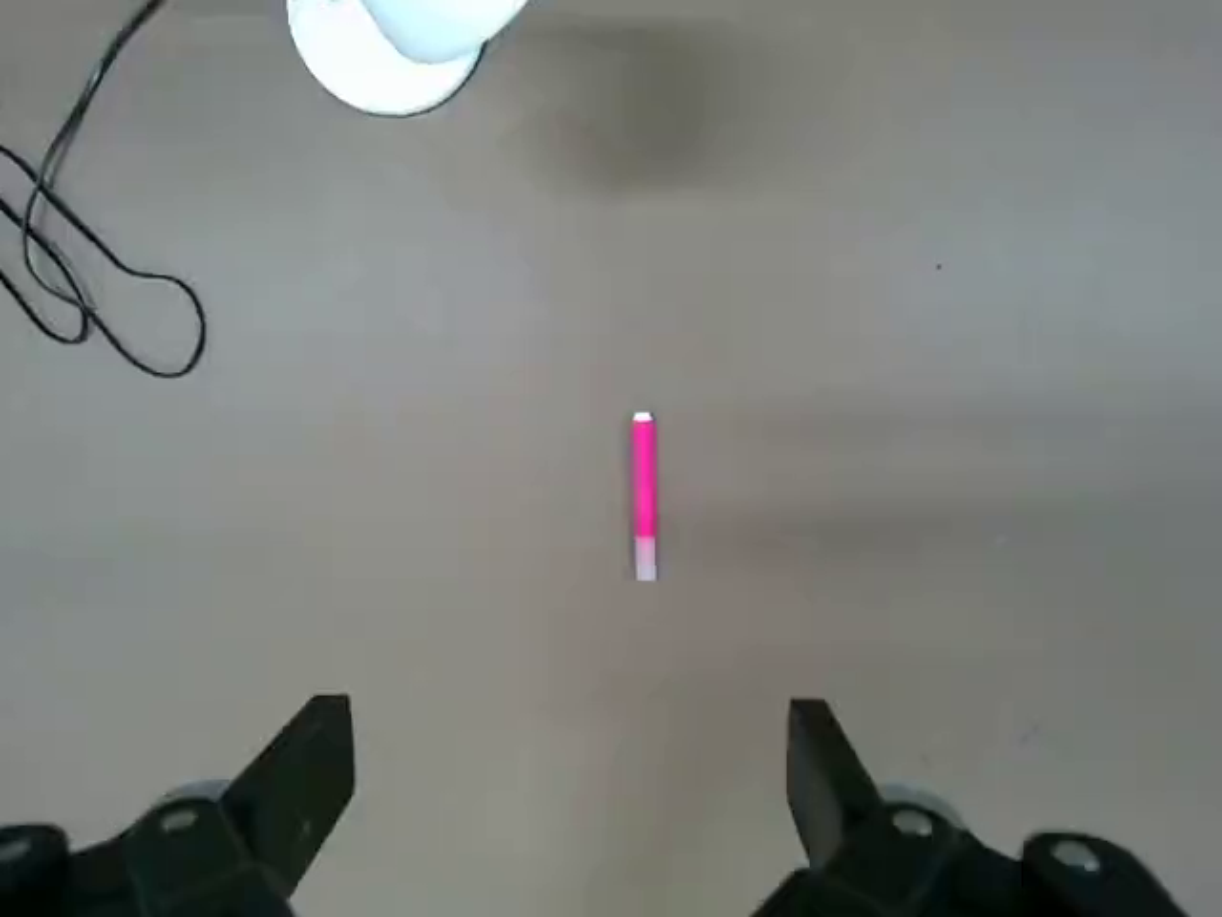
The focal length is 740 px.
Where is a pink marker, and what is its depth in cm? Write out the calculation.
Location: (642, 421)
Edges: (645, 413), (645, 581)
Apparent size = 581 - 413 = 168 px
Real size ≈ 13.3 cm
Depth = focal length · real size / apparent size = 740 · 13.3 / 168 = 58.6 cm
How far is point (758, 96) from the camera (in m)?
0.54
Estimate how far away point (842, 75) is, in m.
0.54
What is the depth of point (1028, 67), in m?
0.54
